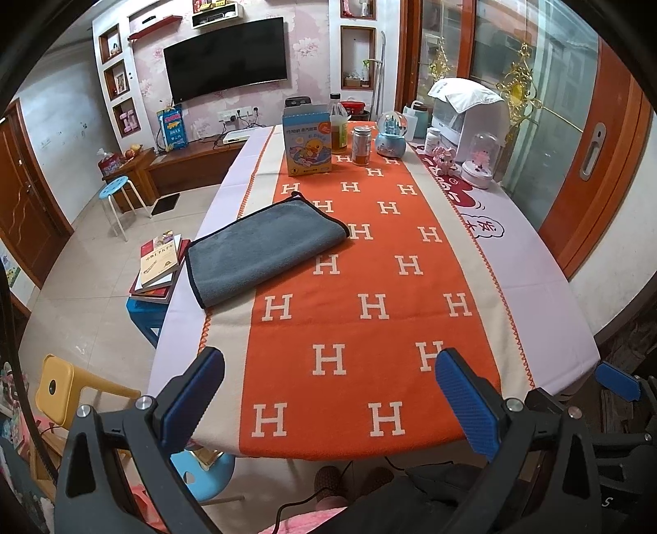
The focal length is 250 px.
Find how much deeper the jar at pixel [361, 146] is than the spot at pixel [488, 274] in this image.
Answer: 8.4 in
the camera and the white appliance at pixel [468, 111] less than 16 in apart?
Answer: No
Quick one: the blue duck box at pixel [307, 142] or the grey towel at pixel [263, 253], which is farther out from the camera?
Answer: The blue duck box
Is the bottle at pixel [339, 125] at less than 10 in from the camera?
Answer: No
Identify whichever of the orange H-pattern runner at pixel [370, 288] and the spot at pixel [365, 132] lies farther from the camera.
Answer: The spot at pixel [365, 132]
